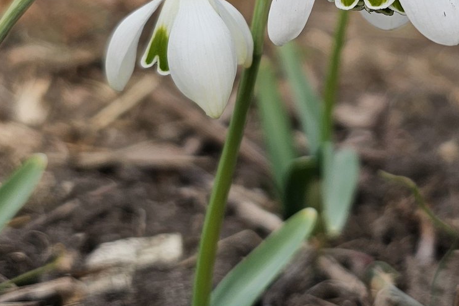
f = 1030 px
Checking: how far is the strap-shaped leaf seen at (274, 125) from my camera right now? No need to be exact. It's about 23cm away.
